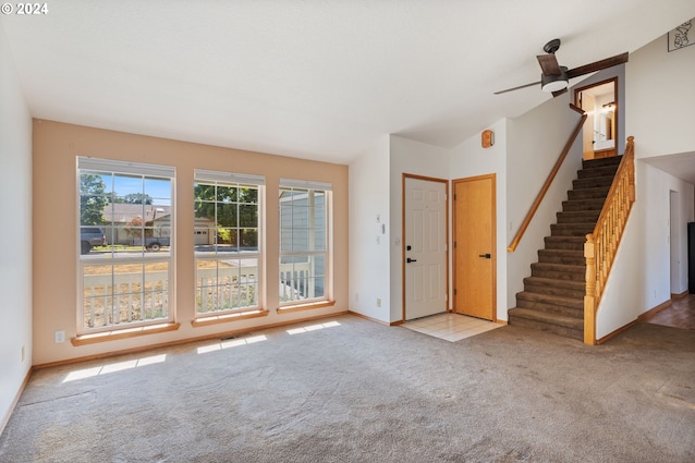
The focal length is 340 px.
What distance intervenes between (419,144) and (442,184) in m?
0.78

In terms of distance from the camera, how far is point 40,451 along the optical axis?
2014 mm

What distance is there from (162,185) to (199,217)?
539 millimetres

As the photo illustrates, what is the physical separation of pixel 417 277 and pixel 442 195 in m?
1.38

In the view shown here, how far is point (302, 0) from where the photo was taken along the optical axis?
7.63 ft

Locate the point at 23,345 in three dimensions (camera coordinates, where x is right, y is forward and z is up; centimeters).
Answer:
(-274, 284, -97)

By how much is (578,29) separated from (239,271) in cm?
450

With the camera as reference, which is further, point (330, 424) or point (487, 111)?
point (487, 111)

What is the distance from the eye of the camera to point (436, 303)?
205 inches

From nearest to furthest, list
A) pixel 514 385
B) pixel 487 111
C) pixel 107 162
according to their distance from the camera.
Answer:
1. pixel 514 385
2. pixel 107 162
3. pixel 487 111

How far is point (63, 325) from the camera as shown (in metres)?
3.32

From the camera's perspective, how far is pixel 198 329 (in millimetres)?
4065

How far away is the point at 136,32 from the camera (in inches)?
95.0

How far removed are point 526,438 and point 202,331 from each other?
3507mm

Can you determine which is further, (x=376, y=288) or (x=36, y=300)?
(x=376, y=288)

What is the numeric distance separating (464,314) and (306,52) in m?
4.25

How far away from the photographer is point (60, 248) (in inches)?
130

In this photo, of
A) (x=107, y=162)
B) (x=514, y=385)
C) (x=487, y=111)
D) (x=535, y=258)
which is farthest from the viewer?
(x=535, y=258)

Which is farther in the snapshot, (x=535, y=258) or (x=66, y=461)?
(x=535, y=258)

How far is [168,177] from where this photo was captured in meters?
3.89

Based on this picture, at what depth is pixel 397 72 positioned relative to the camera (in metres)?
3.29

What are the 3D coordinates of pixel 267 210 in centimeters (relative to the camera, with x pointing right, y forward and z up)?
(-109, 459, 28)

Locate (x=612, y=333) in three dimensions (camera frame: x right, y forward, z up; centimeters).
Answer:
(330, 417, -127)
